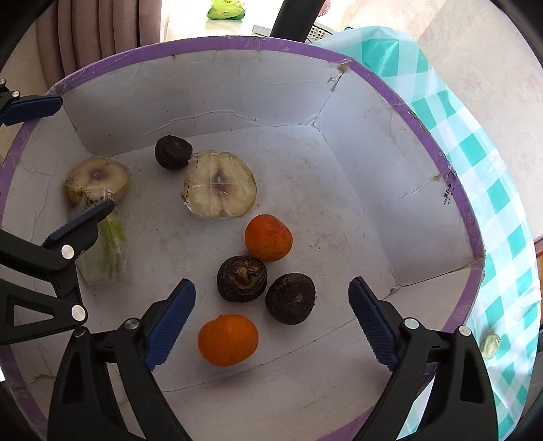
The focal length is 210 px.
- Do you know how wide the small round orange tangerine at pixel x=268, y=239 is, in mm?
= 37
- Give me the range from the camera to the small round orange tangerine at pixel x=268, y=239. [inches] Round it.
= 6
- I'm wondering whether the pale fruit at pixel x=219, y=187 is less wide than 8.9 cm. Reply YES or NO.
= YES
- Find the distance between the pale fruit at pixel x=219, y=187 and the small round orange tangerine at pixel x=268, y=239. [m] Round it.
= 0.06
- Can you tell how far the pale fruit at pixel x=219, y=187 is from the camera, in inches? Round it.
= 6
